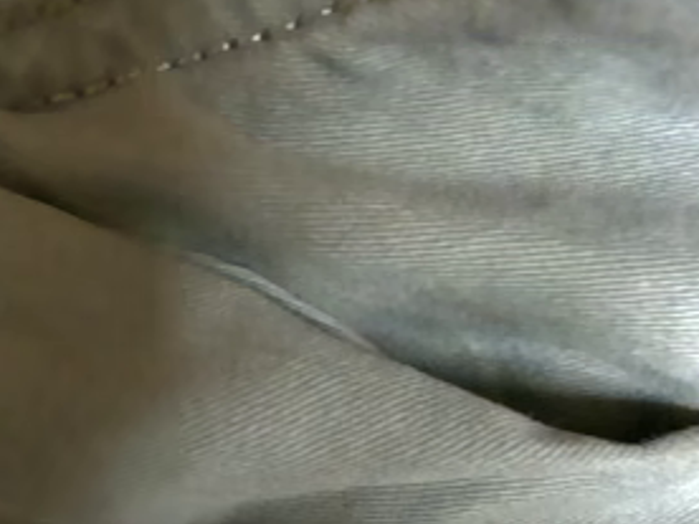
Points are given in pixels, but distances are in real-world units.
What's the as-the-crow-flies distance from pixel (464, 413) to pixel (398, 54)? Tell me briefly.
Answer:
About 38 mm, straight-line.
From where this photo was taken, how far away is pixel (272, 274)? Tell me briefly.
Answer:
Approximately 85 mm.
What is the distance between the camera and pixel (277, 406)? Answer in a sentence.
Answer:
The camera is 84 mm from pixel (277, 406).
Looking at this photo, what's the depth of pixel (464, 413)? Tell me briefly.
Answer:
Maybe 92 mm.
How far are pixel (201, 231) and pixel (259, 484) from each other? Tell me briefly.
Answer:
Estimated: 28 mm.
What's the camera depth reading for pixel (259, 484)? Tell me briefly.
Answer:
Depth: 87 mm.
